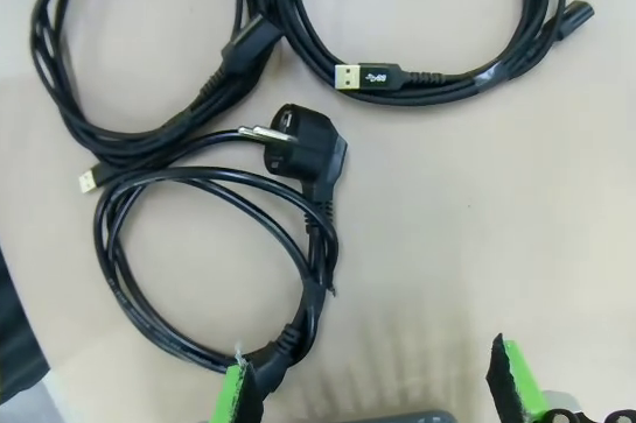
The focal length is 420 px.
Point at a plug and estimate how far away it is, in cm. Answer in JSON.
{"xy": [310, 156], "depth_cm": 20.4}
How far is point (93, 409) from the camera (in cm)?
32.3
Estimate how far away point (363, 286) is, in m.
0.255
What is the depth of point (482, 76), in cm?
19.5
